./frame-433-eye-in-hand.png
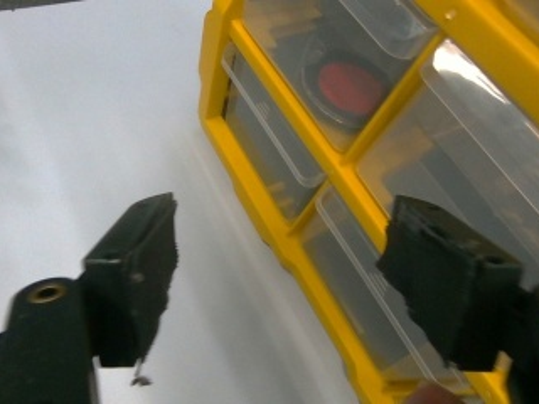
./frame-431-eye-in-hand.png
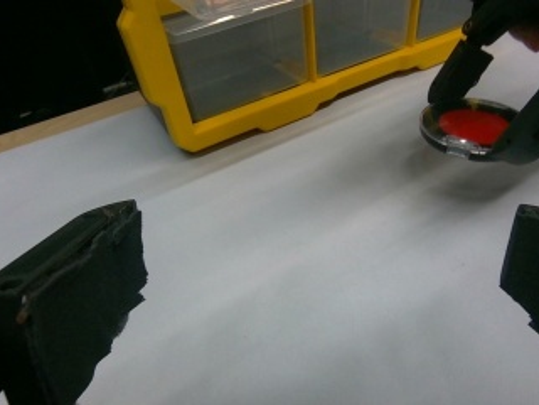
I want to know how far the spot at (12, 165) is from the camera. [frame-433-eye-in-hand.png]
About 0.271 m.
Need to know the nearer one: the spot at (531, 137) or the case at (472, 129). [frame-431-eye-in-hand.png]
The spot at (531, 137).
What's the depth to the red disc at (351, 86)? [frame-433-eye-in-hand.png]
About 0.172 m.
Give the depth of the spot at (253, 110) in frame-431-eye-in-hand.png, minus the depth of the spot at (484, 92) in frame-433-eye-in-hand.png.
0.187 m.
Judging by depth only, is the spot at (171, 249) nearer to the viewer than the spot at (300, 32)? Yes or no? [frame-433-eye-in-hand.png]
Yes.
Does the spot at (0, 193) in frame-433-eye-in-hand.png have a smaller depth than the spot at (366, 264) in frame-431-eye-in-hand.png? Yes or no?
No.
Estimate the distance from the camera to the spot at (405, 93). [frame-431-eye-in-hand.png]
About 0.346 m.
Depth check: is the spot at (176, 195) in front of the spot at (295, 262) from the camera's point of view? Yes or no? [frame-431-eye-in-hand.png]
No.
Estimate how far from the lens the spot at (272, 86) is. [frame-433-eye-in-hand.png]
About 0.218 m.
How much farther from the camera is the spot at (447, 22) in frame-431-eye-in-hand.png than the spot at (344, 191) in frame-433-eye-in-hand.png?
0.179 m.
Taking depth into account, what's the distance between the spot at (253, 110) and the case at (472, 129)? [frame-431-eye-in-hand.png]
About 0.169 m.
